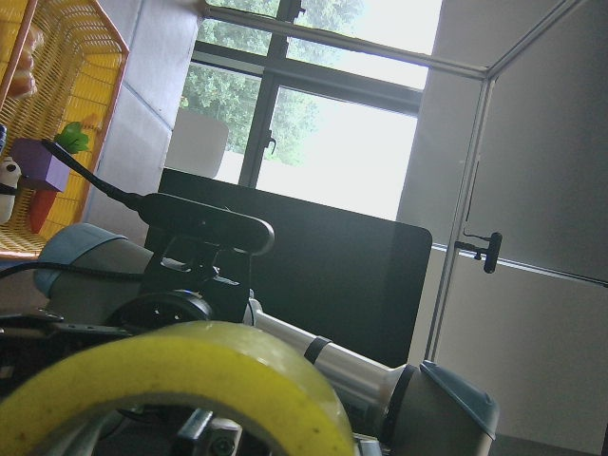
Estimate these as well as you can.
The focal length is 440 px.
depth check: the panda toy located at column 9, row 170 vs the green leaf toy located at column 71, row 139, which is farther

The green leaf toy.

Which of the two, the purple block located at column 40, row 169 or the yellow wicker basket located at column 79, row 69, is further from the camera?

The yellow wicker basket.

